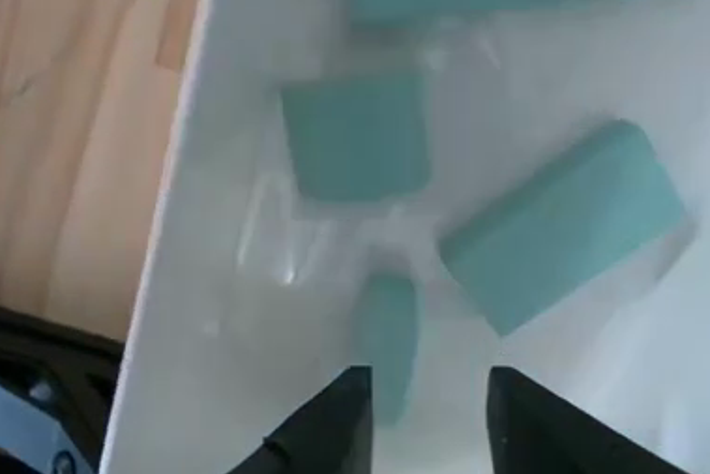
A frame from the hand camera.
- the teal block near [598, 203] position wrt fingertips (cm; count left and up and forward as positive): [-5, +2, +7]
